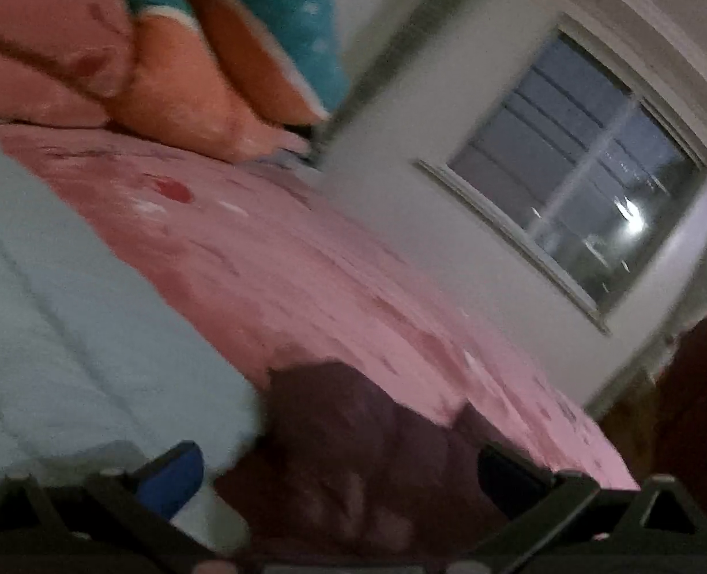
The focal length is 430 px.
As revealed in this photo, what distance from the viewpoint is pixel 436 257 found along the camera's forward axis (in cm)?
238.0

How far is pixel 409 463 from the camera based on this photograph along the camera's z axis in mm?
240

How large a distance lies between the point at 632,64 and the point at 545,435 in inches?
99.77

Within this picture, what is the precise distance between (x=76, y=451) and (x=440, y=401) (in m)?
0.440

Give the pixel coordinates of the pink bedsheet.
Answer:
(323, 265)

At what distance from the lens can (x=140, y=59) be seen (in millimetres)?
478

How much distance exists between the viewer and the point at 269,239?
24.98 inches

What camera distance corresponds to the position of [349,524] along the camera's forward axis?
0.192 m

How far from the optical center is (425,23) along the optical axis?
7.301ft

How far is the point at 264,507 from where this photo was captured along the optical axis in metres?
0.192

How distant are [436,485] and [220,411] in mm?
135

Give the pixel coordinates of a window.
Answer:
(588, 173)

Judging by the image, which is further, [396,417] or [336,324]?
[336,324]

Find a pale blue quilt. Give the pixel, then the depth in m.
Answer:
(11,334), 0.135 m

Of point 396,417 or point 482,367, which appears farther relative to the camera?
point 482,367

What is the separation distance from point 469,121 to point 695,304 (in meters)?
1.713

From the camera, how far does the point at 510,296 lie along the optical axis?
91.05 inches

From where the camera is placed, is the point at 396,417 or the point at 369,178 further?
the point at 369,178

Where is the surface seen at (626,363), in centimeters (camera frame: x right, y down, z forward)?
(165.2, 40.0, 218.6)

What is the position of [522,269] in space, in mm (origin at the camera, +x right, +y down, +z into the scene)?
(947, -116, 2289)
